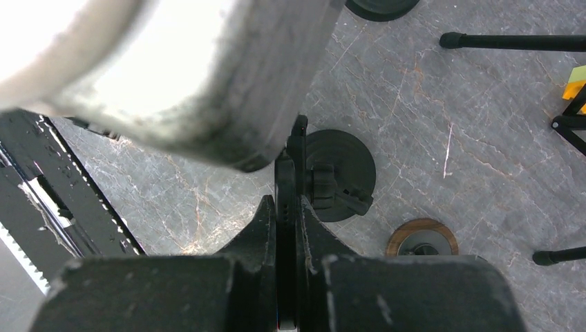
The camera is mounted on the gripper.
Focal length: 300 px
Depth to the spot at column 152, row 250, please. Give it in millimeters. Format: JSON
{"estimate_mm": 372}
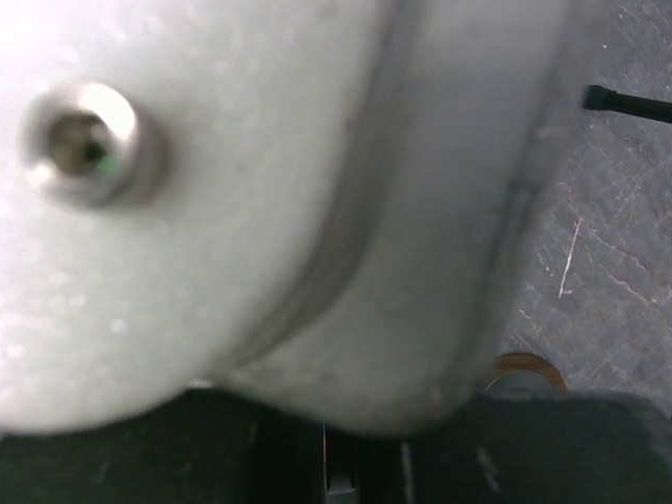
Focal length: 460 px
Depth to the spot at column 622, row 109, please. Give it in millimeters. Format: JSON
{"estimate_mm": 328}
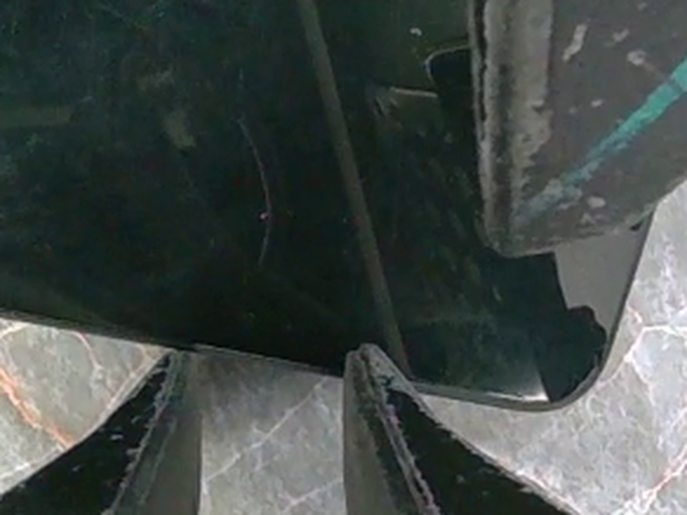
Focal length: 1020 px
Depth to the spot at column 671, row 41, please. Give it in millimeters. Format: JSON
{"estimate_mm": 74}
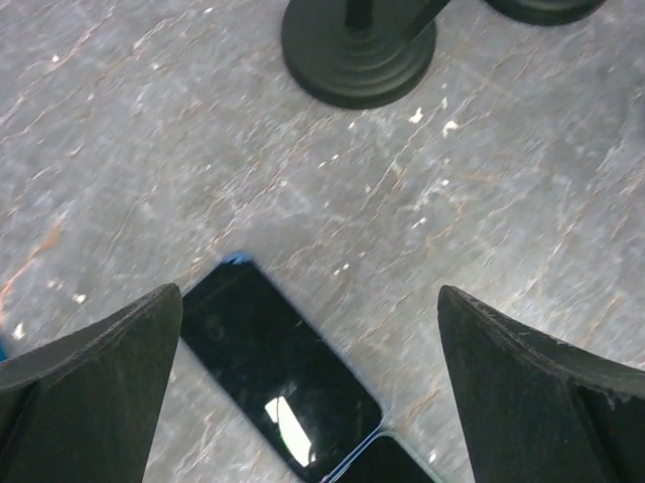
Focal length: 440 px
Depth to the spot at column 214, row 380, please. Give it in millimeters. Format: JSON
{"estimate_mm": 285}
